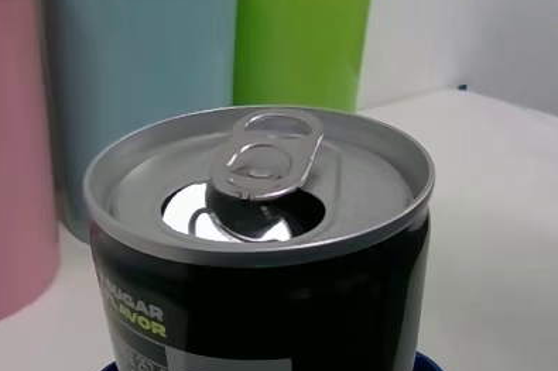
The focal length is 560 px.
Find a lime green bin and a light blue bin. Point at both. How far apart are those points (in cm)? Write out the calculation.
Lime green bin: at (288, 31), depth ≈ 49.9 cm
Light blue bin: at (112, 48), depth ≈ 40.0 cm
Difference in the image plane ≈ 13.5 cm
Depth difference = 49.9 − 40.0 = 9.9 cm
Distance = √(difference in the image plane² + depth difference²) = √(13.5² + 9.9²) = 16.7 cm
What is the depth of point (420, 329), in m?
0.401
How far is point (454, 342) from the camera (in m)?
0.391
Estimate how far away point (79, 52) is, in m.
0.407
